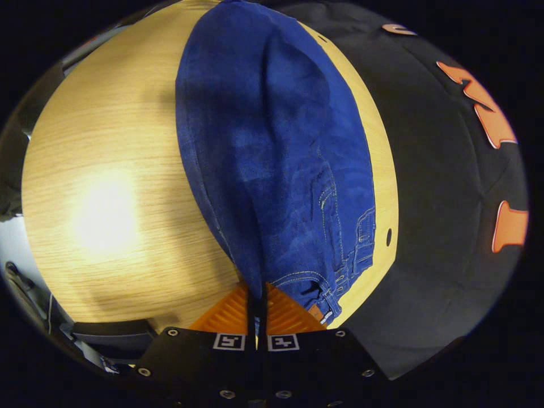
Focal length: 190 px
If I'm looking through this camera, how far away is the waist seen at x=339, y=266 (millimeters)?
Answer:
198 mm
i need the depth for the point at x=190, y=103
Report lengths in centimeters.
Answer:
10.1 cm
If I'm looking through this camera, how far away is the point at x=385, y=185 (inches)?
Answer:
14.5 in
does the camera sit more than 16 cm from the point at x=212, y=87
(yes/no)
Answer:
no
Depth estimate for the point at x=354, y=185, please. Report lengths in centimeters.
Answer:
23.2 cm
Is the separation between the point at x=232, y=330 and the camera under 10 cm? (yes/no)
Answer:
yes
